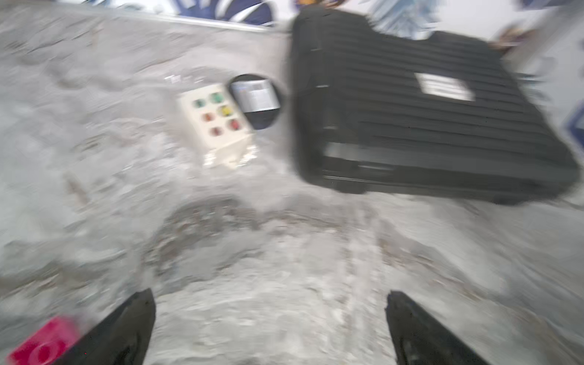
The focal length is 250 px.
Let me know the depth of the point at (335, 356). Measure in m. 0.24 metres.
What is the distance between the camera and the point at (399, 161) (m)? 0.28 metres.
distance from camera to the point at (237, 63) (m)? 0.39 metres.
